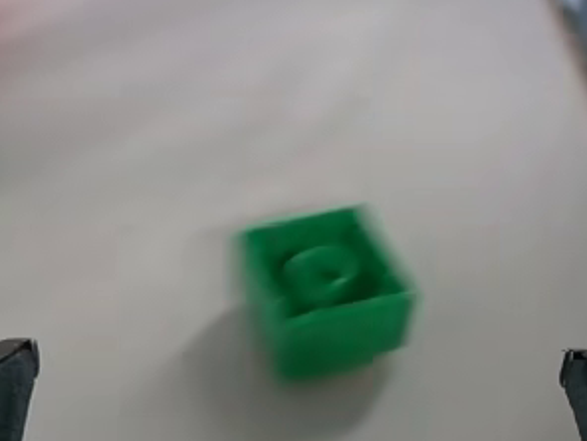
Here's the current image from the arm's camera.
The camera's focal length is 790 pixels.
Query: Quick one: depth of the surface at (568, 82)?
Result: 0.275 metres.
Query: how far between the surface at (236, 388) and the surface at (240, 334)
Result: 0.016 metres.
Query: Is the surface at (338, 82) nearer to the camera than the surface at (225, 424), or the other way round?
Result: The surface at (225, 424).
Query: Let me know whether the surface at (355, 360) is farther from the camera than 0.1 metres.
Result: Yes.
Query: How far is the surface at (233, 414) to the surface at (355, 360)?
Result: 0.032 metres.
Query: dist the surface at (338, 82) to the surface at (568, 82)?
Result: 0.077 metres.
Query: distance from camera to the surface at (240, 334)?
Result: 0.189 metres.
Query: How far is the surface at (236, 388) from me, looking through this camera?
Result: 0.177 metres.
